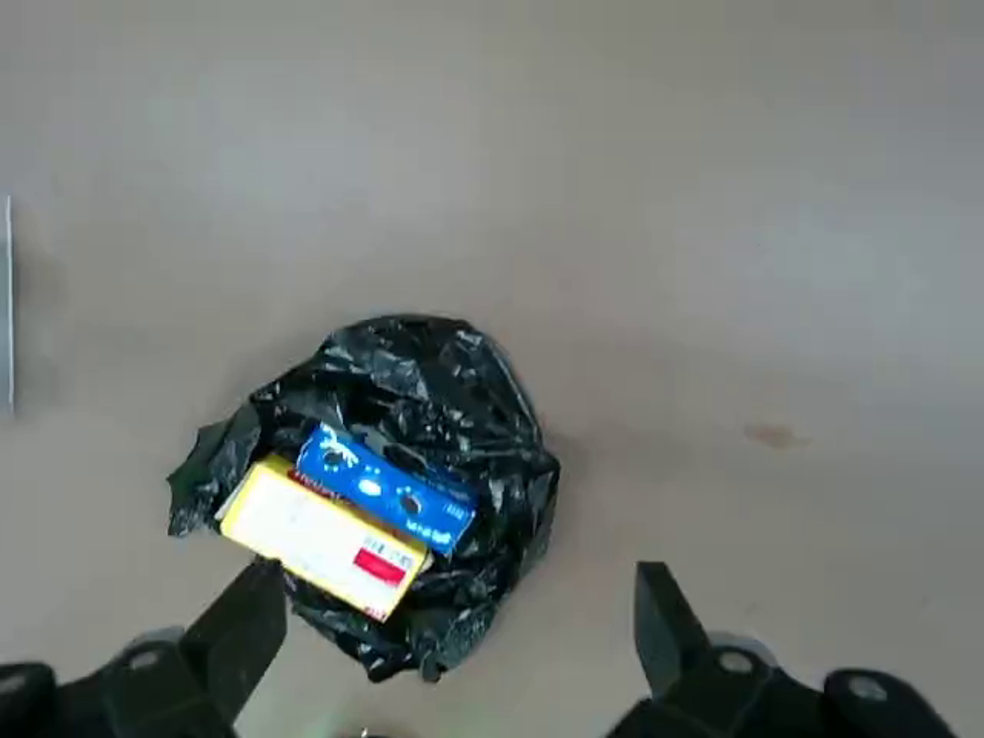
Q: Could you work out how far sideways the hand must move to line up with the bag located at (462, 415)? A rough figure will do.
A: 1 in to the left
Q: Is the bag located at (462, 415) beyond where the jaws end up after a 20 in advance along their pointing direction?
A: no
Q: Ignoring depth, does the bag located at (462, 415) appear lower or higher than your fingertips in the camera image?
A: higher
